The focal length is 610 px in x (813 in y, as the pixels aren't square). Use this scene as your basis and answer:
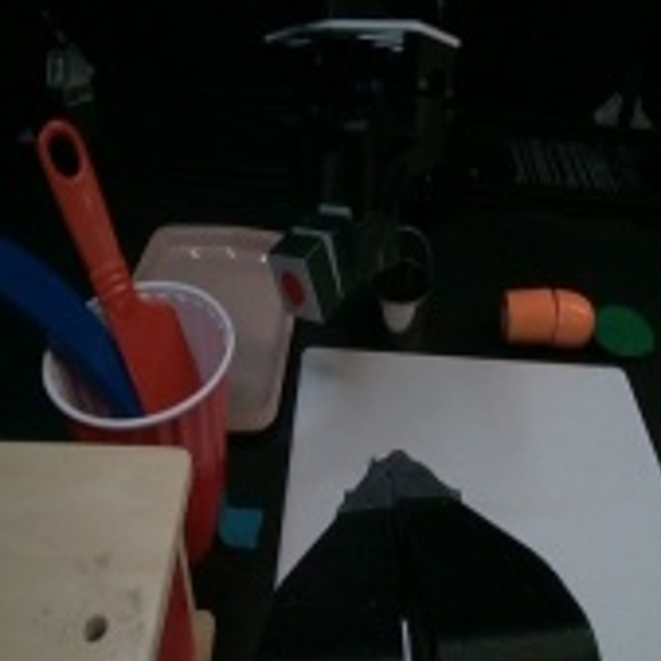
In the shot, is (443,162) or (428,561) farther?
(443,162)

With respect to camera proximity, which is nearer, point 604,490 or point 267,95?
point 604,490

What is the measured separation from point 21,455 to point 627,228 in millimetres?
598

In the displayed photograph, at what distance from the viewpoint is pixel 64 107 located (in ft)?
2.68

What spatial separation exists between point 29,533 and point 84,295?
0.34 meters

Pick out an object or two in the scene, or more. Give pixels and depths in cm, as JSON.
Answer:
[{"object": "red knife", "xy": [84, 244], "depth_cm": 33.4}, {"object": "blue knife", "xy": [41, 299], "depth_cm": 30.6}]

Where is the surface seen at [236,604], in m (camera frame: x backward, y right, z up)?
(-0.358, -0.056, -0.123)

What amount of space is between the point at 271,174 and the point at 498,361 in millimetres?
330

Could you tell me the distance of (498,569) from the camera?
88 mm

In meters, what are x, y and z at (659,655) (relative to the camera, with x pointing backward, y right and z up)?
(-0.328, 0.192, -0.142)

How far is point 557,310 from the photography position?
492 mm

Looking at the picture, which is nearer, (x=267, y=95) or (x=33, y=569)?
(x=33, y=569)

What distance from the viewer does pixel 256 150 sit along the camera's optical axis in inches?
29.27

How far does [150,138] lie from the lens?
0.76 metres

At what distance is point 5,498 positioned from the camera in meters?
0.26

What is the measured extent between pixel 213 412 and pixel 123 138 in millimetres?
518

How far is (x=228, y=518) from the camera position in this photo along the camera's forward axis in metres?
0.39

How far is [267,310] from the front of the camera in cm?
53.9
